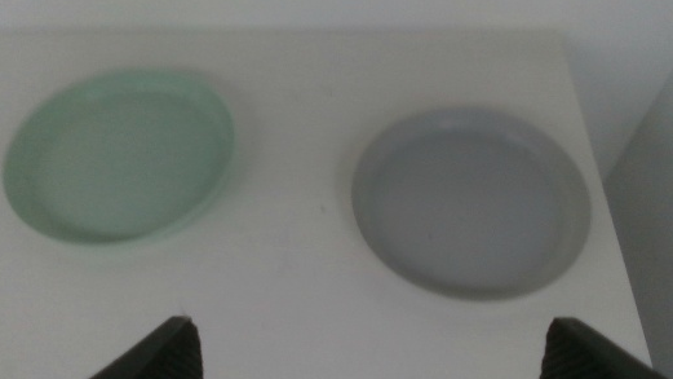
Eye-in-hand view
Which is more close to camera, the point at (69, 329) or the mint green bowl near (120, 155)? The point at (69, 329)
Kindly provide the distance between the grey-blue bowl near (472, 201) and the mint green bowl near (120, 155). 298 millimeters
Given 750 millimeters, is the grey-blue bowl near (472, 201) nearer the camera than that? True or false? True
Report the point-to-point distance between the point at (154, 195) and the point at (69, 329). 119 millimeters
